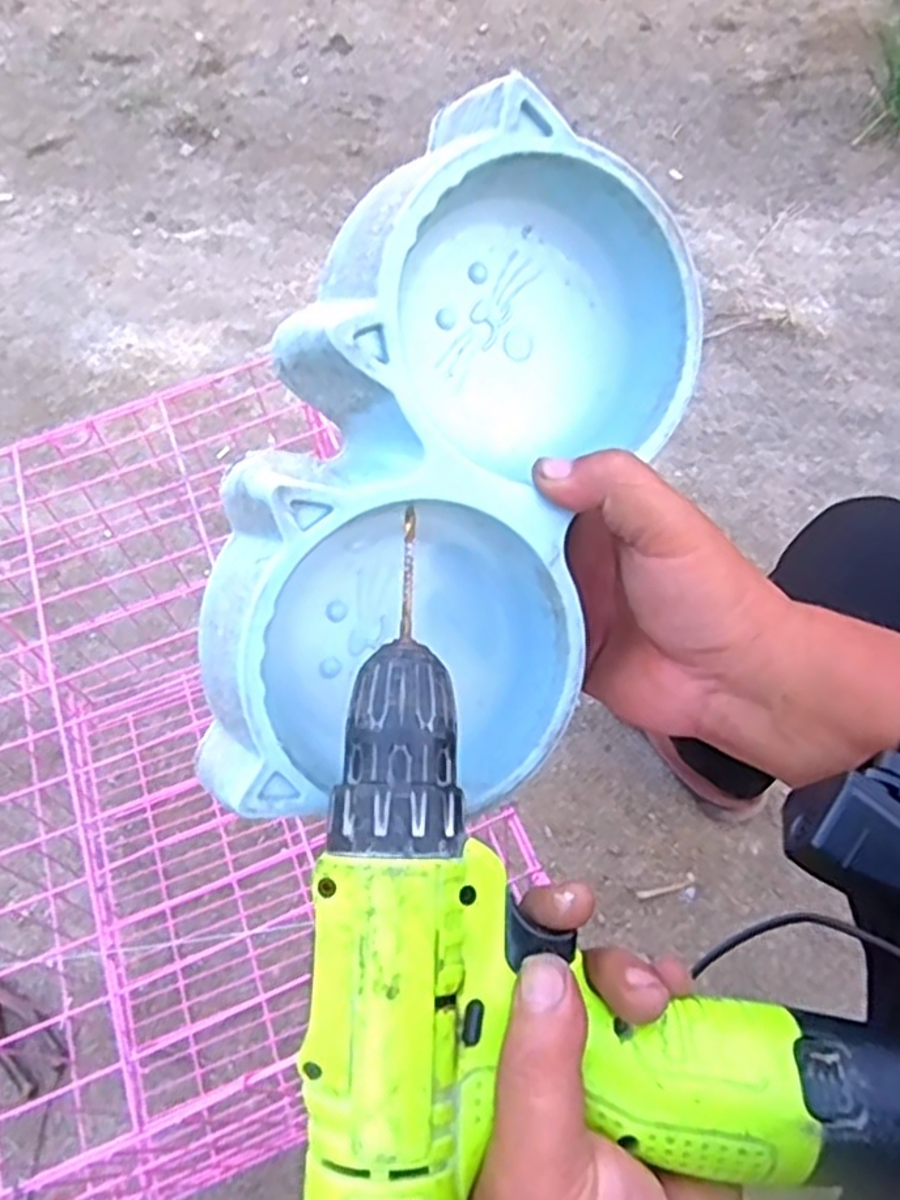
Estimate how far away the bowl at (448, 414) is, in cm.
31.6
